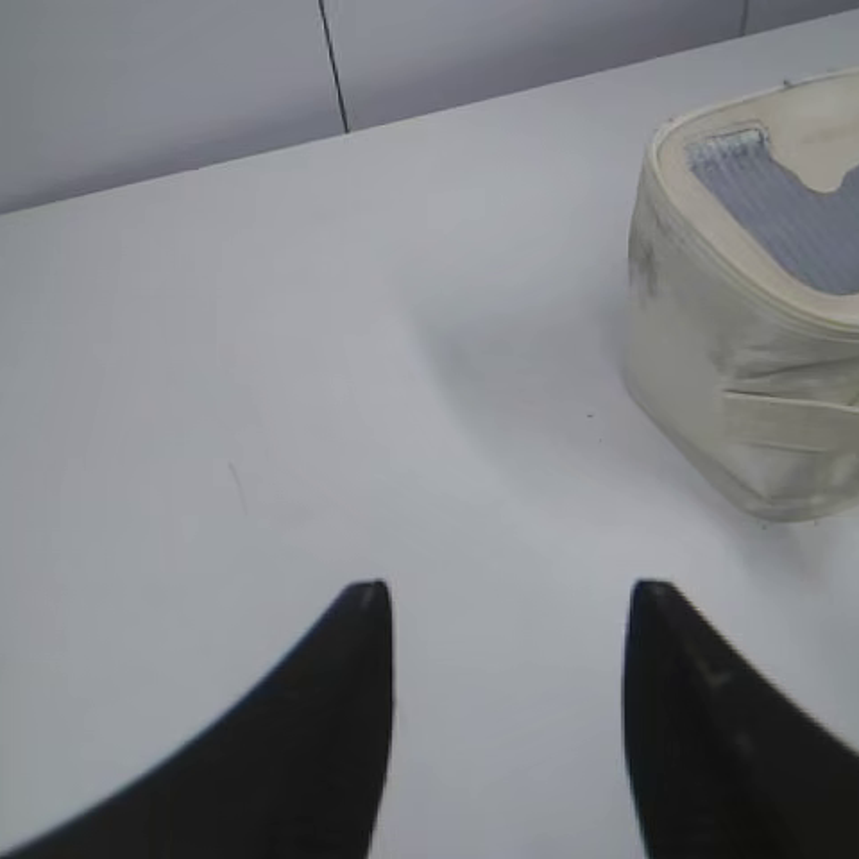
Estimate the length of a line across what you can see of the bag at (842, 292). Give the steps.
Physical size ~ 20.5 cm
Edge pixels: (834, 510), (852, 72)
Size in pixels = sqrt((852 - 834)**2 + (510 - 72)**2) = 438 px
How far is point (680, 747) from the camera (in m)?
0.090
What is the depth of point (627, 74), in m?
0.735
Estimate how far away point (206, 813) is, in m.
0.067
